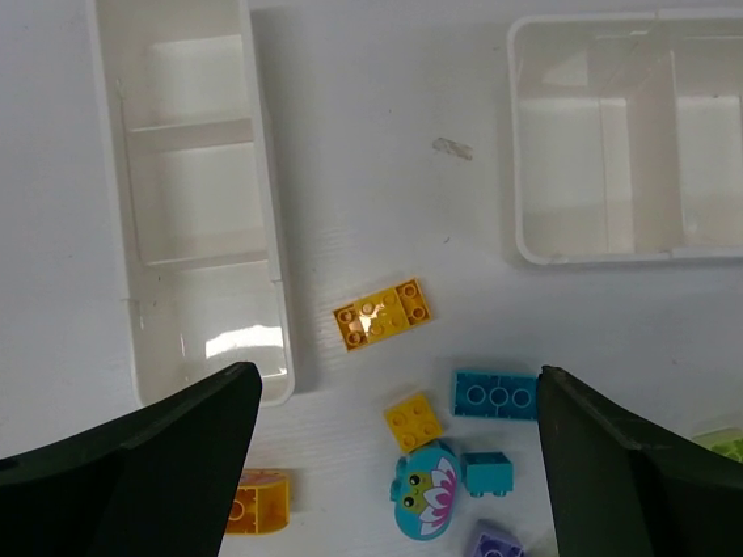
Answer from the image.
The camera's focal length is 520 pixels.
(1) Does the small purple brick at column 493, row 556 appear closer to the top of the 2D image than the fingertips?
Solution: No.
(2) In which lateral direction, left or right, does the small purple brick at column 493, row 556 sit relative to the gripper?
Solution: Hmm, right.
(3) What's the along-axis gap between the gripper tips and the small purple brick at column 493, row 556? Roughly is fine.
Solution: 2 centimeters forward.
